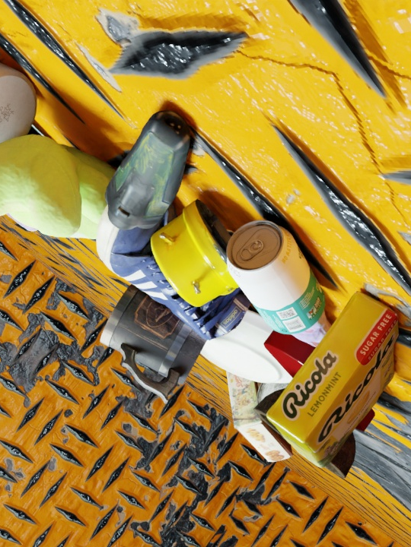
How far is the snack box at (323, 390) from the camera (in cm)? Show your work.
Edges: (393, 311), (292, 448)
True size across the view ≈ 14.4 cm
Size in pixels = √((393 − 292)² + (448 − 311)²) = 170 px
Focal length ≈ 700 px
Distance = focal length × true size / size in pixels = 700 × 14.4 / 170 = 59.3 cm
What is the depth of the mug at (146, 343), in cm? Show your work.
Edges: (109, 317), (190, 370)
True size across the view ≈ 11.1 cm
Size in pixels = √((190 − 109)² + (370 − 317)²) = 97 px
Distance = focal length × true size / size in pixels = 700 × 11.1 / 97 = 80.1 cm
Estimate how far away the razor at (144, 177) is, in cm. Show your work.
Edges: (182, 117), (119, 229)
True size across the view ≈ 9.8 cm
Size in pixels = √((182 − 119)² + (229 − 117)²) = 129 px
Distance = focal length × true size / size in pixels = 700 × 9.8 / 129 = 53.2 cm
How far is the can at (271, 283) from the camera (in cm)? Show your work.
Edges: (244, 225), (317, 345)
True size across the view ≈ 11.1 cm
Size in pixels = √((317 − 244)² + (345 − 225)²) = 140 px
Distance = focal length × true size / size in pixels = 700 × 11.1 / 140 = 55.5 cm
